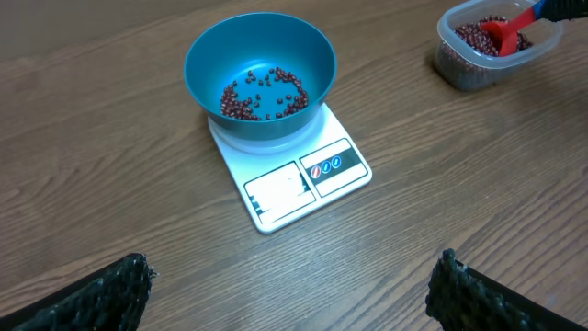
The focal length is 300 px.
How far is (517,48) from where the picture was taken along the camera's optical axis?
43.0 centimetres

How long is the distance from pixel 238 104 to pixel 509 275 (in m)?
0.367

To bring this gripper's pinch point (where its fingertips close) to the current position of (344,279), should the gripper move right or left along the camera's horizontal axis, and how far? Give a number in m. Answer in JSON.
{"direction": "right", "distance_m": 0.054}

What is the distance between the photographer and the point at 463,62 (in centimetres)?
39.9

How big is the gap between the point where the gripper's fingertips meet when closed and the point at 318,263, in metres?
0.243

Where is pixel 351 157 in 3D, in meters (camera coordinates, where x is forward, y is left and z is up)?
(0.367, -0.069, 0.011)

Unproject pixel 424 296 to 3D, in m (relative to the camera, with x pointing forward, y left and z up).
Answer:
(0.309, -0.135, -0.136)

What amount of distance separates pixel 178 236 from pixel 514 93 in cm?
51.1

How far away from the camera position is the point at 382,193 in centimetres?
36.5

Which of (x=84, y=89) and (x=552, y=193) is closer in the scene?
(x=552, y=193)

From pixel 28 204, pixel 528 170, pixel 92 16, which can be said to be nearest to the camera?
pixel 28 204

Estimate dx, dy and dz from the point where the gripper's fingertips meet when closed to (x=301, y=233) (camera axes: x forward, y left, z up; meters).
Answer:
(0.246, -0.008, -0.043)

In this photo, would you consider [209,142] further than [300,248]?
Yes

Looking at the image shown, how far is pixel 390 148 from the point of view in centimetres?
39.6

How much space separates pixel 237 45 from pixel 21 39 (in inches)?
16.21

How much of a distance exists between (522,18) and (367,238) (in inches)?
13.39

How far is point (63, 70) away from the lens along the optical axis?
46.8 centimetres

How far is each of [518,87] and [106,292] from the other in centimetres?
55.8

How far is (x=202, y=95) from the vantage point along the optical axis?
0.345 meters

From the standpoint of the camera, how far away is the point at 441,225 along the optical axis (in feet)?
1.134

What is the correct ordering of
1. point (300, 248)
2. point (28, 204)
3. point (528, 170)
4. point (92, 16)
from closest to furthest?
point (300, 248) < point (28, 204) < point (528, 170) < point (92, 16)

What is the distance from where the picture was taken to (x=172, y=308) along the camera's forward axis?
30.4 centimetres

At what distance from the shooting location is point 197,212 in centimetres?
35.3

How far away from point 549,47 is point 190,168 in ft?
1.640

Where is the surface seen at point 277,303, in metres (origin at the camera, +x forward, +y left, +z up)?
(0.306, 0.019, -0.142)

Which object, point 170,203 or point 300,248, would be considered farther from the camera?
point 170,203

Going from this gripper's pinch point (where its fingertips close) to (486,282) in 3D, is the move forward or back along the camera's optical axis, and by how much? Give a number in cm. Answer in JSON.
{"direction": "back", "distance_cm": 2.0}
